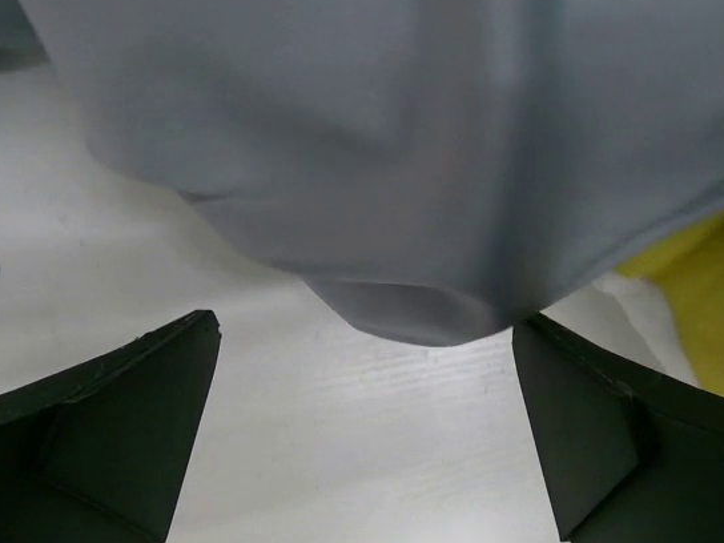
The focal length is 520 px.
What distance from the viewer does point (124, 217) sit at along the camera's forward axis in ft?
0.61

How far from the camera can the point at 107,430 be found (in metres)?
0.09

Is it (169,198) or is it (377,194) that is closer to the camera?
(377,194)

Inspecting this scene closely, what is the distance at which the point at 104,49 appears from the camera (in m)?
0.12

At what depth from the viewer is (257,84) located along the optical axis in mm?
118

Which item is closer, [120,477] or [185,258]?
[120,477]

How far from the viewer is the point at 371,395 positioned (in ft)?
0.71

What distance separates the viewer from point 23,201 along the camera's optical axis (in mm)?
179

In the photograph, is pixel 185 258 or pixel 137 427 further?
pixel 185 258

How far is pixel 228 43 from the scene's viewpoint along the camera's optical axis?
0.12 meters

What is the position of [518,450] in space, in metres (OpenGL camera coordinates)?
(0.072, -0.082, -0.238)

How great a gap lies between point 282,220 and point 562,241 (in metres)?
0.07

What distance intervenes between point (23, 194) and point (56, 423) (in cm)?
13.0

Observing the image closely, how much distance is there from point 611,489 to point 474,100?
0.07 meters

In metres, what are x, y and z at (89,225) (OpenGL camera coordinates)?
(-0.095, 0.016, -0.184)

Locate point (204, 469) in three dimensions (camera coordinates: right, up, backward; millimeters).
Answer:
(-63, -79, -212)

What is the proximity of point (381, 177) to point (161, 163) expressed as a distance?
0.194 feet

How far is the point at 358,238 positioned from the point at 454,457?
0.14 m

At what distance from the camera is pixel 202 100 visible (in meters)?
0.12

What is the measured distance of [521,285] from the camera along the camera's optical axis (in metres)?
0.12

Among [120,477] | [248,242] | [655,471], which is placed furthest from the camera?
[248,242]

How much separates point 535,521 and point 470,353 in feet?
0.32

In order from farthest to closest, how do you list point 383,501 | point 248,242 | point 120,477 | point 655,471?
point 383,501
point 248,242
point 120,477
point 655,471
